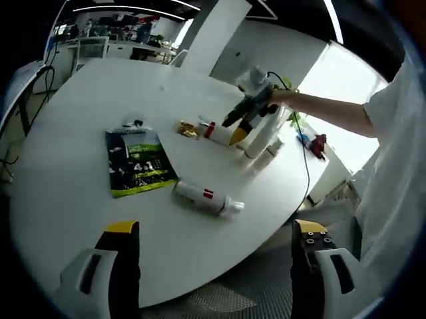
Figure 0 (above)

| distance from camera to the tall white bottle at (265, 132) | 30.0 cm |
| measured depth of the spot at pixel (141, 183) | 20.1 cm |
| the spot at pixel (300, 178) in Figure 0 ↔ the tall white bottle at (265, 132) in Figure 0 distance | 35.2 cm |
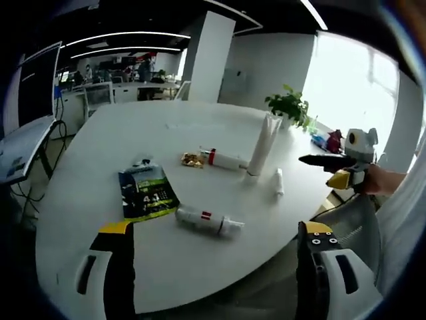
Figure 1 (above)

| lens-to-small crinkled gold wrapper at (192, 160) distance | 40.1 cm |
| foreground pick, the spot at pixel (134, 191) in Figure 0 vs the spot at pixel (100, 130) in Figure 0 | The spot at pixel (134, 191) in Figure 0 |
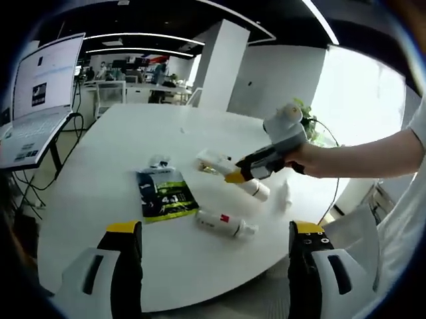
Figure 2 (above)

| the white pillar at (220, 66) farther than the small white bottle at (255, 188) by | 219.3 cm |
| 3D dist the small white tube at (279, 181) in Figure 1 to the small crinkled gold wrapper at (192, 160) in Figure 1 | 24.9 cm |
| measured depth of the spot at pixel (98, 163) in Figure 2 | 29.6 cm |
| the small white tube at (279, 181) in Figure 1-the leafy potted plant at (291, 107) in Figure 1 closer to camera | The small white tube |
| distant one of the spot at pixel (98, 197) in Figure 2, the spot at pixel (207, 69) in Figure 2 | The spot at pixel (207, 69) in Figure 2 |
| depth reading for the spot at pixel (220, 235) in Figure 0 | 20.2 cm |
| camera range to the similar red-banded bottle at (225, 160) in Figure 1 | 39.5 cm |
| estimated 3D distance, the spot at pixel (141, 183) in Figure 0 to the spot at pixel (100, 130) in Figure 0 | 16.1 cm |
